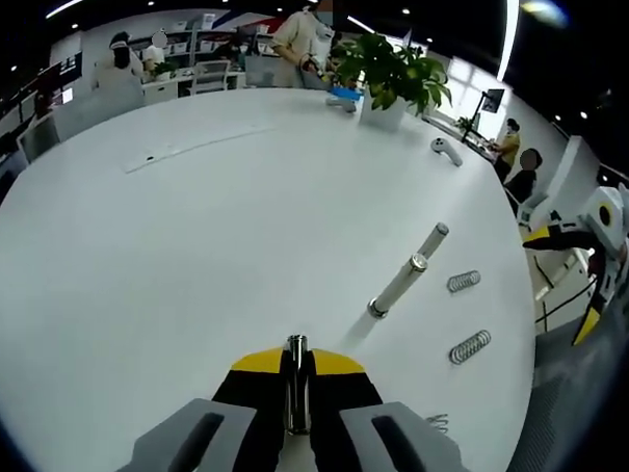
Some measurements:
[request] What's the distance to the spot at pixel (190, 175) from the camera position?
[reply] 23.4 centimeters
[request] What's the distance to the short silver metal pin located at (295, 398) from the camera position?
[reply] 9.4 centimeters
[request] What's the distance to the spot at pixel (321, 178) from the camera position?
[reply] 28.1 centimeters
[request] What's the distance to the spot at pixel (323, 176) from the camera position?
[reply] 28.6 centimeters
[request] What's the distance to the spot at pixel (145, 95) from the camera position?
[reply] 154.0 centimeters
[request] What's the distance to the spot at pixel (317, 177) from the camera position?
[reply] 28.1 centimeters
